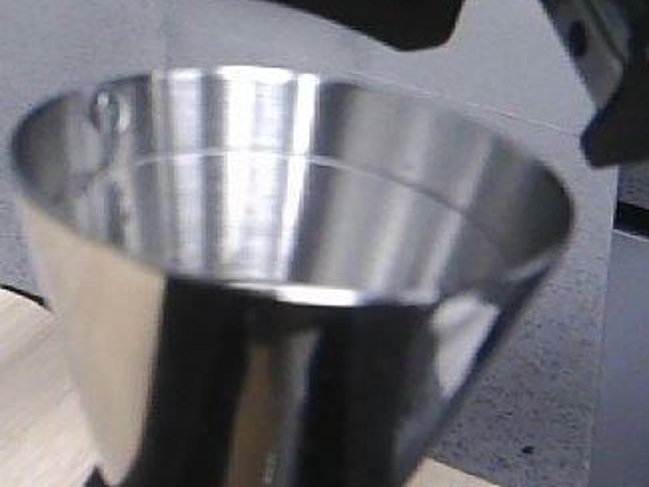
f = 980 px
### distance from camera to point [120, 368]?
~70 millimeters

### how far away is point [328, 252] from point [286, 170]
~9 millimeters

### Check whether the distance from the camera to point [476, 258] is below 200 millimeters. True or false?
True

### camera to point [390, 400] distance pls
~70 millimeters

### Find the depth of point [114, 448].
~79 millimeters

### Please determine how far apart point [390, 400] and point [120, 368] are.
~19 millimeters

